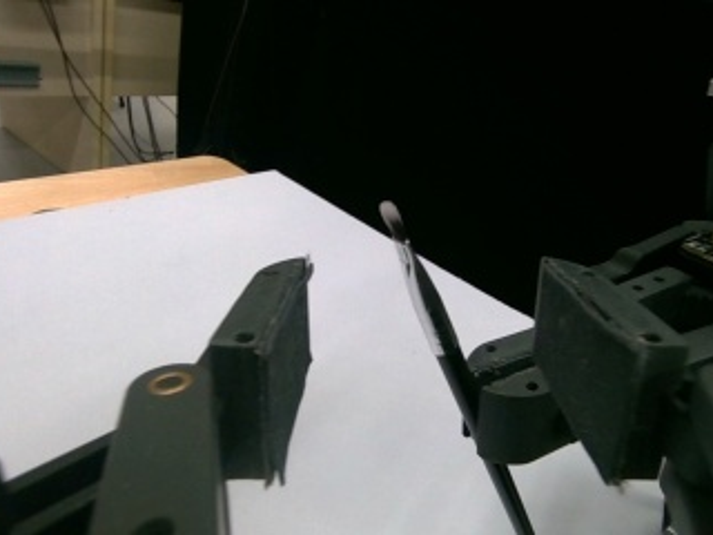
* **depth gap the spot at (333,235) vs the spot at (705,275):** 35.6 cm
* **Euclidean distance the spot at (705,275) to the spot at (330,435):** 21.6 cm
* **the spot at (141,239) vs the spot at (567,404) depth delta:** 32.5 cm
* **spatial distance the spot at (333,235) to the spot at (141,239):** 18.6 cm
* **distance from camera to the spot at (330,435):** 29.5 cm
